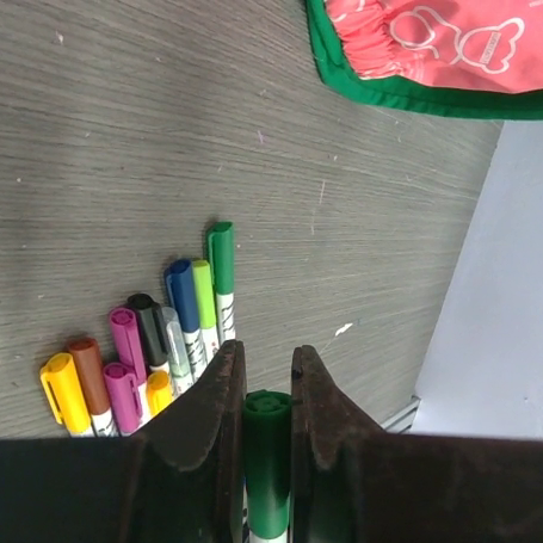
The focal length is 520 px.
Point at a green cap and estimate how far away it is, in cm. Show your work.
Position in the image: (221, 233)
Endpoints: (219, 222), (224, 293)
Size in pixels = √((224 − 219)² + (293 − 222)²) = 71 px
Physical size ≈ 4.1 cm
Distance = focal length × physical size / size in pixels = 520 × 4.1 / 71 = 30.0 cm
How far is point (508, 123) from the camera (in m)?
0.63
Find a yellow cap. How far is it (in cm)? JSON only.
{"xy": [59, 378], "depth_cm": 22.1}
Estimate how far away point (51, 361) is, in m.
0.22
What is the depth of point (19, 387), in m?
0.22
